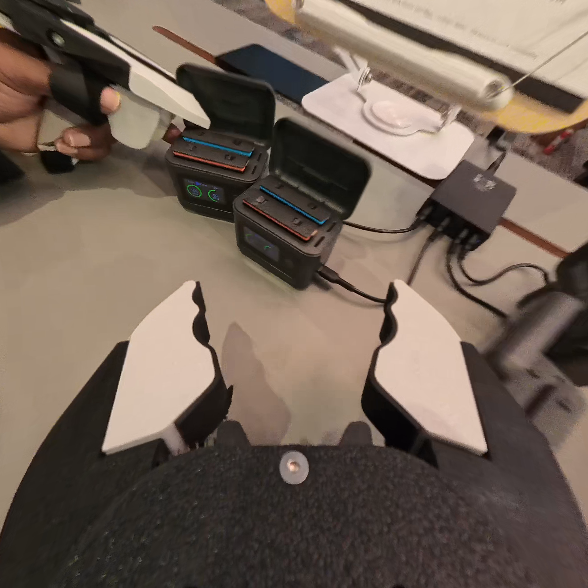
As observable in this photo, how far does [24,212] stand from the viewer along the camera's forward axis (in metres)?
0.20

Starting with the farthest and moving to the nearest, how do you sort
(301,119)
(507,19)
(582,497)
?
(301,119)
(507,19)
(582,497)

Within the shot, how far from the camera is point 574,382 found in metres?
0.19

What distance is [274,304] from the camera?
19.8 centimetres

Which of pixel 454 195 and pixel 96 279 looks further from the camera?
pixel 454 195

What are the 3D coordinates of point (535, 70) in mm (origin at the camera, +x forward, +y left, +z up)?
(185, -181, 167)

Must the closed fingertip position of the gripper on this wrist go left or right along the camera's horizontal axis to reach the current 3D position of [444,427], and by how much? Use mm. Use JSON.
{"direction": "right", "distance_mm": 36}

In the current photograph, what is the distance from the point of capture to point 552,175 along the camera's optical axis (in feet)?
1.15

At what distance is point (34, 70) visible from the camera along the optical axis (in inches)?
6.23

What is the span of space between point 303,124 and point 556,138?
2.56 meters

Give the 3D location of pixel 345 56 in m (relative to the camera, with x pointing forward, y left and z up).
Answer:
(0.300, -0.062, 0.289)

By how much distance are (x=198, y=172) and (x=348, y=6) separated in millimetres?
207

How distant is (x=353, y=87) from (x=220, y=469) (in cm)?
49.8

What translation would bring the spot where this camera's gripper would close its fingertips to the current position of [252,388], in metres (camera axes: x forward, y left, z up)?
(0.023, 0.028, -0.073)

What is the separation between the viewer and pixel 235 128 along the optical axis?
20.9cm

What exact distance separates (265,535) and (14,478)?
178mm

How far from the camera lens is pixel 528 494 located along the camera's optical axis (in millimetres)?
49

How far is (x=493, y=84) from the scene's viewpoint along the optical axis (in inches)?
7.56

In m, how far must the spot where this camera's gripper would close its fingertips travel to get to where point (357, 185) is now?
0.08

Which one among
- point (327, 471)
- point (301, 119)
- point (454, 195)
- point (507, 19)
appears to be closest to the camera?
point (327, 471)

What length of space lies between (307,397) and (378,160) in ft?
0.96

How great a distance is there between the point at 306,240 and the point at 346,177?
0.05 meters

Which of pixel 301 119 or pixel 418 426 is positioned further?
pixel 301 119

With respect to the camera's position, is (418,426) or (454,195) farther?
(454,195)

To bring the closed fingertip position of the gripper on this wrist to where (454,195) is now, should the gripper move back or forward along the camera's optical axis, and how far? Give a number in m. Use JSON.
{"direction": "forward", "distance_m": 0.111}

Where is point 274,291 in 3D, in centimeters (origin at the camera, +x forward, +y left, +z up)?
(20.4, 1.6, 0.2)

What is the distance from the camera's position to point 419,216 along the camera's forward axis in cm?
25.0
